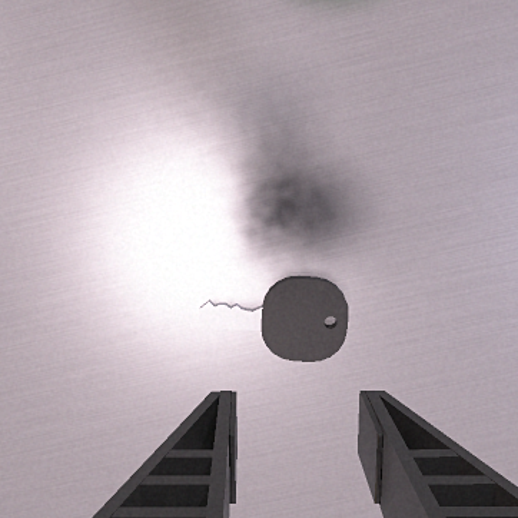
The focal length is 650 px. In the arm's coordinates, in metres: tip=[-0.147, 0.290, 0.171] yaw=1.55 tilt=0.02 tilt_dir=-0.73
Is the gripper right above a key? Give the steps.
Key: at (289, 318)
Going straight down, the gripper lands at: (283, 310)
Error right in the image ~ 0.002 m
Error up in the image ~ -0.002 m
Image right, in the arm's axes = (cos(yaw), sin(yaw)) = (cos(1.55), sin(1.55)) = (0.021, 1.000)
Image up, in the arm's axes = (-sin(yaw), cos(yaw)) = (-1.000, 0.021)
Move = error right * image right + error up * image up = 0.002 * (0.021, 1.000) + (-0.002) * (-1.000, 0.021) = (0.002, 0.002) m
Goal = tip + move = (-0.147, 0.290) + (0.002, 0.002) = (-0.145, 0.292) m
Distance to move = sqrt(0.002**2 + 0.002**2) = 0.003 m
Lined up (within 0.02 m)? 0.003 < 0.02, so yes
